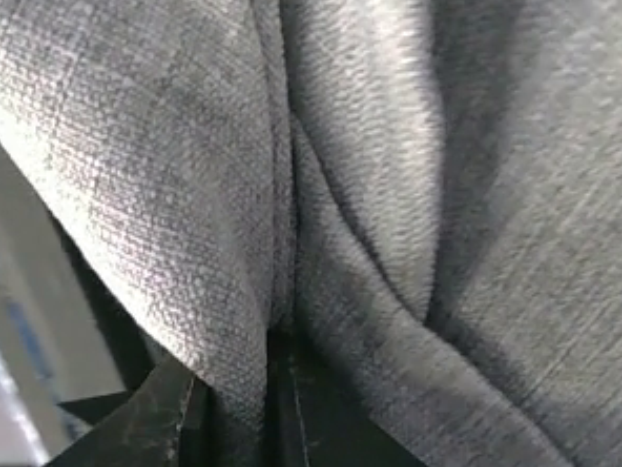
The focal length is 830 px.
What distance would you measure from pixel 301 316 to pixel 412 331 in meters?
0.020

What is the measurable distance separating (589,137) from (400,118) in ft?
0.074

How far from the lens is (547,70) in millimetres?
93

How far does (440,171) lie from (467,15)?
2.1 cm

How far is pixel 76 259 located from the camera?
0.754 feet

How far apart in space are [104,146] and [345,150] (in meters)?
0.032

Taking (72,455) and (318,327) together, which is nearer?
(72,455)

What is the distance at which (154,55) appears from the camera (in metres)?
0.107

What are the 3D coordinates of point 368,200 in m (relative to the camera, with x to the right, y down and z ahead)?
(0.008, -0.004, 0.111)

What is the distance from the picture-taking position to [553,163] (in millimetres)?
97

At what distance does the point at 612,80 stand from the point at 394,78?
0.026m

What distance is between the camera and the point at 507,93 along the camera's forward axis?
98mm

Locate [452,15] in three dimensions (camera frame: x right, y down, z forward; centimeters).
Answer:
(1.7, -2.6, 9.9)

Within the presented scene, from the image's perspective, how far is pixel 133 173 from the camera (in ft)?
0.353

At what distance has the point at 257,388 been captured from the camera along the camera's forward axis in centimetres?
11.6

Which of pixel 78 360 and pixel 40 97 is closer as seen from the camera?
pixel 40 97

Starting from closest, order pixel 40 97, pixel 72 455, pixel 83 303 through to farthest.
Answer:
pixel 72 455 → pixel 40 97 → pixel 83 303

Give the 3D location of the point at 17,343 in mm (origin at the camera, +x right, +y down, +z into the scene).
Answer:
(-106, 40, 290)

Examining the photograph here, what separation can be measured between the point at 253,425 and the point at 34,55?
0.058m

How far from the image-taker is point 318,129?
113mm

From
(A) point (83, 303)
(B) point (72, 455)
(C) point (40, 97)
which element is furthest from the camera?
(A) point (83, 303)

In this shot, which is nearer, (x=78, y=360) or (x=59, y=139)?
(x=59, y=139)

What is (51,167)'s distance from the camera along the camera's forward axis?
0.110 metres
